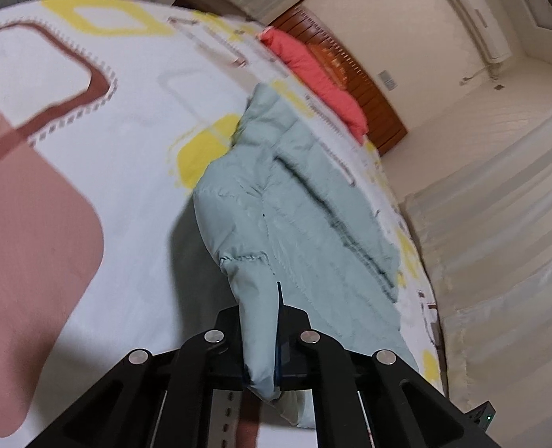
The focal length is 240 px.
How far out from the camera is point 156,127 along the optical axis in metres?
0.209

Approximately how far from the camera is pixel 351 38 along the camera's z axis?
1379mm

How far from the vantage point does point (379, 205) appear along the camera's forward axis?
2.826 feet

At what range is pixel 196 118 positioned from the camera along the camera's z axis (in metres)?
0.266

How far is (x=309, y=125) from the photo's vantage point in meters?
0.673

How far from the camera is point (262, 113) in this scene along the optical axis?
0.357 meters

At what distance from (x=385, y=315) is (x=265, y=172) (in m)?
0.317

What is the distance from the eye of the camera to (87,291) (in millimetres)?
105

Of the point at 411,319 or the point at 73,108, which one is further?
the point at 411,319

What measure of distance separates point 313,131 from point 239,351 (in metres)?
0.680

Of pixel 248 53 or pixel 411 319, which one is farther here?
pixel 248 53

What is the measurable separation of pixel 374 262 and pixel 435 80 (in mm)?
1993

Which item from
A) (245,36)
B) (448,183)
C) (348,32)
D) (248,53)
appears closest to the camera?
(248,53)

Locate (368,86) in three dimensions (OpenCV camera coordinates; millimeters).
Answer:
(732, -1070, 1585)

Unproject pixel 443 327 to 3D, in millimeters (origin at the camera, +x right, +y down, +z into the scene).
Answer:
(619, 369, 677)

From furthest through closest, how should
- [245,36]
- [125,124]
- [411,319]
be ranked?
[245,36] > [411,319] > [125,124]

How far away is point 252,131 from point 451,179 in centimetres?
125.9

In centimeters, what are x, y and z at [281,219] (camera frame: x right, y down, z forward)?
(0.6, -0.5, 25.6)

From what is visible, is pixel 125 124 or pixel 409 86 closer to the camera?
pixel 125 124

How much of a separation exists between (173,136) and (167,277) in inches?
5.79

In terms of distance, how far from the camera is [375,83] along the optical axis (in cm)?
158.2

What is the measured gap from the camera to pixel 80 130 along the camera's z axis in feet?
0.455
